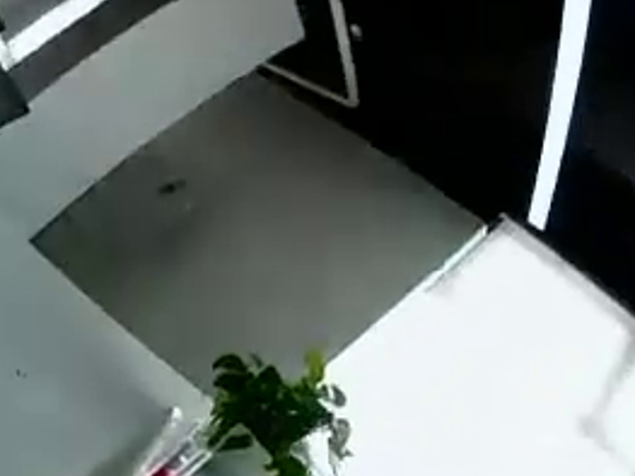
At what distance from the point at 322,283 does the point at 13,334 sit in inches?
95.51

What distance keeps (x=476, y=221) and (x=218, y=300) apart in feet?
5.445

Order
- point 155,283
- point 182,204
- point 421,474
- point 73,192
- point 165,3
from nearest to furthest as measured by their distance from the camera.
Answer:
point 421,474 < point 165,3 < point 73,192 < point 155,283 < point 182,204

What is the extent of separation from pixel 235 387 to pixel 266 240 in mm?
2156

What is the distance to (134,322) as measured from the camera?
119.10 inches

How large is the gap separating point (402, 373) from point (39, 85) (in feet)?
8.420

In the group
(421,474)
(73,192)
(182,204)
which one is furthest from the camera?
(182,204)

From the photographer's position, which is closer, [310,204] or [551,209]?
[551,209]

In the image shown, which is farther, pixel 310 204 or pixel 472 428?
pixel 310 204

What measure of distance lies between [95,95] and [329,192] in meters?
1.611

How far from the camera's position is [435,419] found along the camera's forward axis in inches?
97.56

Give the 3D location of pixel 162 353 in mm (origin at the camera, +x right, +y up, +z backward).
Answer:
(-922, -666, -2870)

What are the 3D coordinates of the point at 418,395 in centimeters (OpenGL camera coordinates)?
(53.8, -82.4, -257.2)

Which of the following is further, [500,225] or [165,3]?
[500,225]

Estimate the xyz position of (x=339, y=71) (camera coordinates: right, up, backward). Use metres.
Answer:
(0.149, 1.222, -3.590)

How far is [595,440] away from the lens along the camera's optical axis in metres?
2.219

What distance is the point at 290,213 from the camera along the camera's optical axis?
3.299 metres

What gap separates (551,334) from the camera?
2616mm

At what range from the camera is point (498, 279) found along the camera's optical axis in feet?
9.433

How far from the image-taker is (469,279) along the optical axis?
2910 mm

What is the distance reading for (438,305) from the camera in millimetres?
2854

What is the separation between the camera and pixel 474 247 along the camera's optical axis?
3.014 m

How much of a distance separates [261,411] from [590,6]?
1687mm
